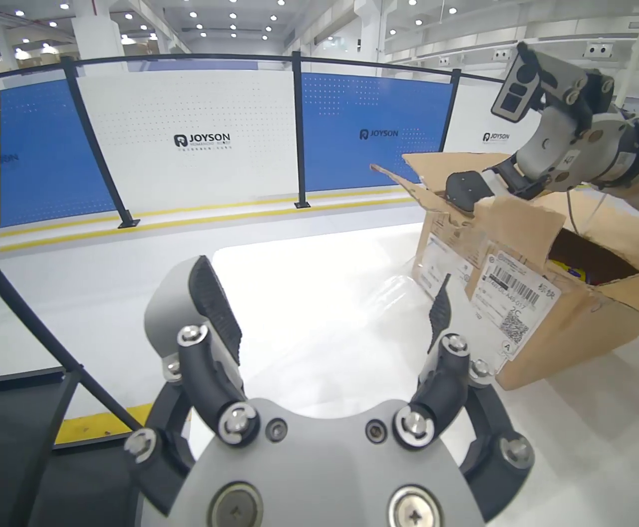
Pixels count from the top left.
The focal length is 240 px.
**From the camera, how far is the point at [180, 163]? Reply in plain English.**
Looks like 5.9 ft.

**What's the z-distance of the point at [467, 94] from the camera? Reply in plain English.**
It's roughly 7.0 ft from the lens.

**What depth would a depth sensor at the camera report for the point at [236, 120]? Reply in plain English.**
Its depth is about 5.8 ft.

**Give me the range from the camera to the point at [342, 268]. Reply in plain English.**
Around 1.5 ft.

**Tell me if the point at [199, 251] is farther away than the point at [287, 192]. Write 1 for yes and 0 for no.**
0

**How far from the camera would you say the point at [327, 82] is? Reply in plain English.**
6.0 ft or so.

